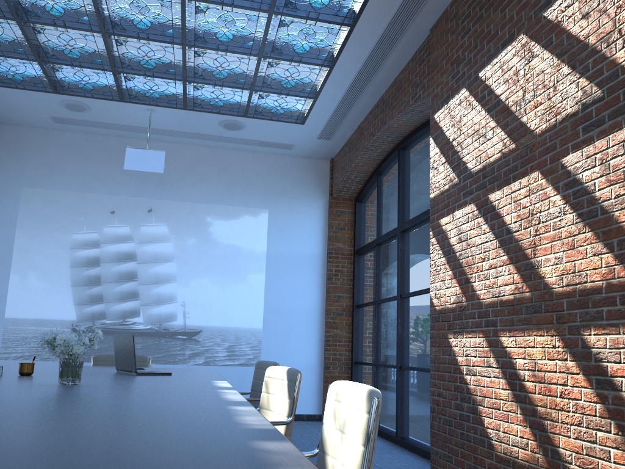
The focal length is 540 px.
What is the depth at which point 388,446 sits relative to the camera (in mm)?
6028

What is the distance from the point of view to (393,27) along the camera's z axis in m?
5.03

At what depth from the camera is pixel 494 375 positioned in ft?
11.7

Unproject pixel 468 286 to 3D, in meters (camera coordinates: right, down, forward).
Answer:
(1.15, 0.22, 3.99)

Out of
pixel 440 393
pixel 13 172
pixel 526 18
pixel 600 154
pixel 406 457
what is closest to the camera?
pixel 600 154

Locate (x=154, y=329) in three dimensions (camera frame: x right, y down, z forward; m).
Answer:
(-2.23, 1.03, 7.61)

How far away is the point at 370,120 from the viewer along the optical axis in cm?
675

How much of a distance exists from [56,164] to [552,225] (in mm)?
6877

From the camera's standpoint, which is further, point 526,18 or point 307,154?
point 307,154

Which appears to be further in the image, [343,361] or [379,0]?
[343,361]

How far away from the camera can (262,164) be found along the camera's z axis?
8347mm

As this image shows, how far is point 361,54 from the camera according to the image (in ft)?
18.0

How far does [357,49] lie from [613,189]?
341 centimetres

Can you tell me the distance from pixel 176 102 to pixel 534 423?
5.54m

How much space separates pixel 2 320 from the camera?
7.21m

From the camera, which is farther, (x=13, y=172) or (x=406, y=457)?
(x=13, y=172)

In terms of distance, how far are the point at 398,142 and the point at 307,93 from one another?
1.28 metres

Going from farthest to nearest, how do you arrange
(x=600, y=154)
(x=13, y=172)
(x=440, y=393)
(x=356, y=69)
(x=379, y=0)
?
(x=13, y=172) → (x=356, y=69) → (x=379, y=0) → (x=440, y=393) → (x=600, y=154)

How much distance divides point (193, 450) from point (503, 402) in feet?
9.05

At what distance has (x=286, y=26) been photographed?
16.7 feet

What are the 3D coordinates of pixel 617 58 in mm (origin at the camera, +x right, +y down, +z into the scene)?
(1518, -979, 2687)

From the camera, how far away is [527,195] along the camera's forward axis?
3.35 meters

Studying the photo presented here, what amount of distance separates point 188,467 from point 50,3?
5161mm
